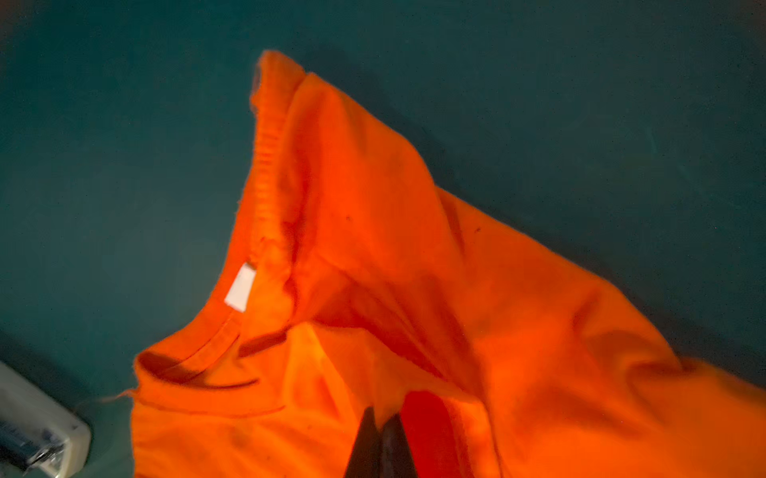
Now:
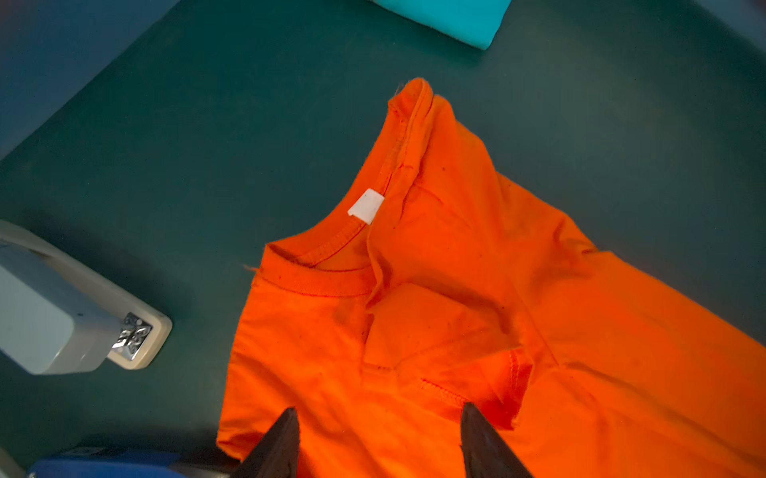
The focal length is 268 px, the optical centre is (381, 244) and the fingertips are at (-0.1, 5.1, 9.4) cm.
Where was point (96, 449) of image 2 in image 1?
out of view
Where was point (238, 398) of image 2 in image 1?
out of view
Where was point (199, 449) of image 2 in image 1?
out of view
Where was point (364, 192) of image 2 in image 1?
[239, 270]
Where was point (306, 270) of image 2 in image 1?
[184, 388]
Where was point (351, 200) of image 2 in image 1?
[227, 282]
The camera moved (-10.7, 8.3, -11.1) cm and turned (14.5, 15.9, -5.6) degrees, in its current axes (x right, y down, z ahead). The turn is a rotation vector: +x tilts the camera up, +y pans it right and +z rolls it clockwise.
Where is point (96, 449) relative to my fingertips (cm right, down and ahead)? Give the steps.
Same point in image 1: out of view, so can't triangulate
Estimated depth ≈ 18.4 cm
Right of the camera ≈ -19.7 cm
Down from the camera ≈ 13.2 cm
From the fingertips = (right, down, depth) − fingertips = (-19.7, 13.2, 18.4) − (-0.1, 5.1, 9.4) = (-19.6, 8.1, 9.0) cm
Would the fingertips close on that exact spot? no
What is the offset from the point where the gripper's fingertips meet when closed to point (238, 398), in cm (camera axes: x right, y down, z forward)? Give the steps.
Same point in image 1: out of view, so can't triangulate
Estimated depth ≈ 19.2 cm
Right of the camera ≈ -10.3 cm
Down from the camera ≈ 10.3 cm
From the fingertips = (right, down, depth) − fingertips = (-10.3, 10.3, 19.2) − (-0.1, 5.1, 9.4) = (-10.2, 5.2, 9.8) cm
Would the fingertips close on that exact spot? no
